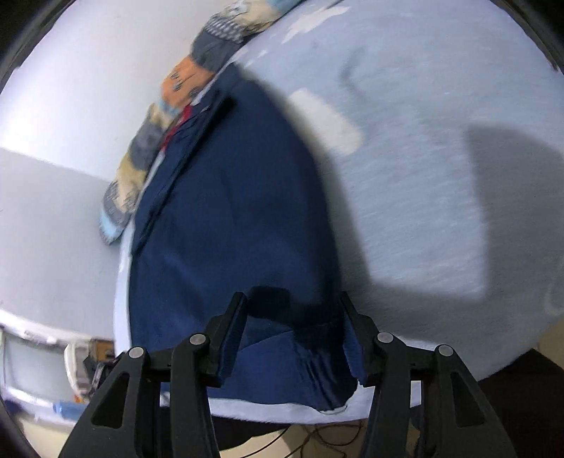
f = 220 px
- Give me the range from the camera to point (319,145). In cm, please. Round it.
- 15 cm
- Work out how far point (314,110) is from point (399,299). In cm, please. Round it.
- 15 cm
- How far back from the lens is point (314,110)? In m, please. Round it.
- 0.16 m
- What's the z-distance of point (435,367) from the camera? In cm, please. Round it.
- 5 cm
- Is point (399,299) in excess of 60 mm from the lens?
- yes
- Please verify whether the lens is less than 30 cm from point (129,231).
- no
